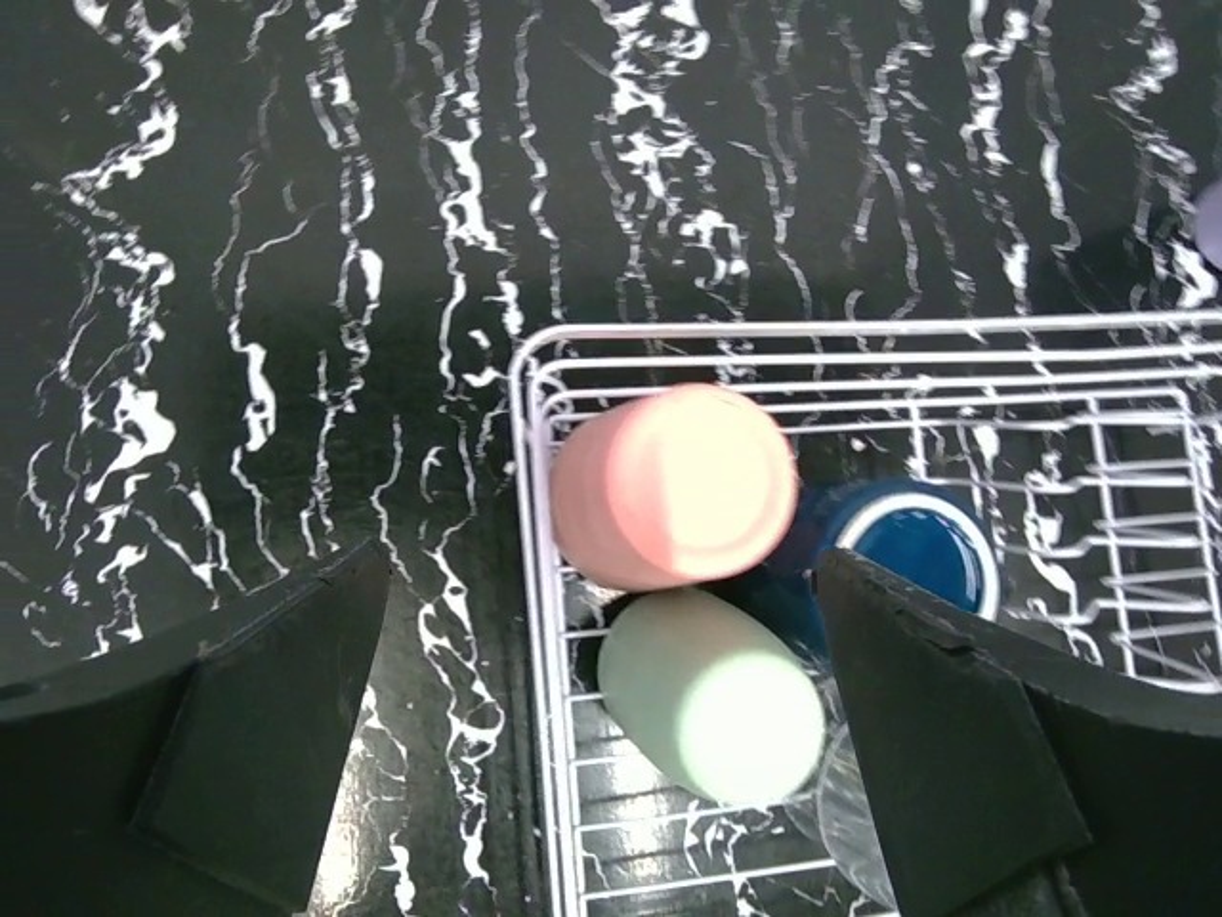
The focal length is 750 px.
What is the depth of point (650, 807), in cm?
36.2
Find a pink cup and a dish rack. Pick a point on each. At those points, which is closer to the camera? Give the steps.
Pink cup: pixel (676, 482), depth ~ 22.7 cm
Dish rack: pixel (1075, 425), depth ~ 43.2 cm
Compare the depths: 22.7 < 43.2
Answer: pink cup
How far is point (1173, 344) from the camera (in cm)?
45.1
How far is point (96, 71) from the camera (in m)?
0.367
